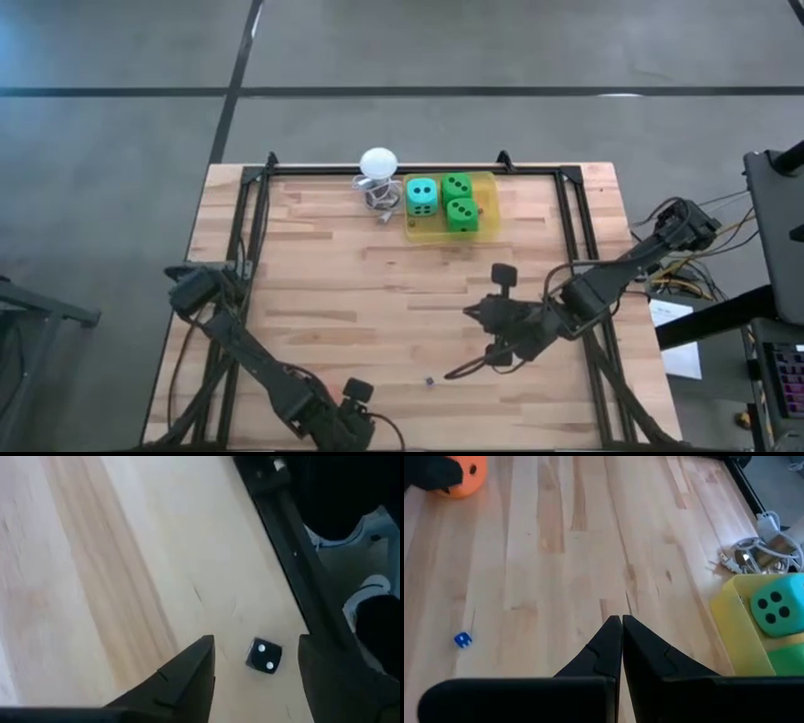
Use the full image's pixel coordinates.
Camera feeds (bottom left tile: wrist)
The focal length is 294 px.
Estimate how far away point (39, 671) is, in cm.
13.4
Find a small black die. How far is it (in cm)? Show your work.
Location: (263, 656)
Edges: (250, 651), (280, 661)
Size in the image = √((280 − 250)² + (661 − 651)²) = 32 px
Real size ≈ 1.5 cm
Depth = focal length × real size / size in the image = 294 × 1.5 / 32 = 13.8 cm
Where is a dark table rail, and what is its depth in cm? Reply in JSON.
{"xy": [289, 547], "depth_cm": 14.9}
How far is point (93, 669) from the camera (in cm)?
13.5
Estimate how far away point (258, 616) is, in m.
0.144
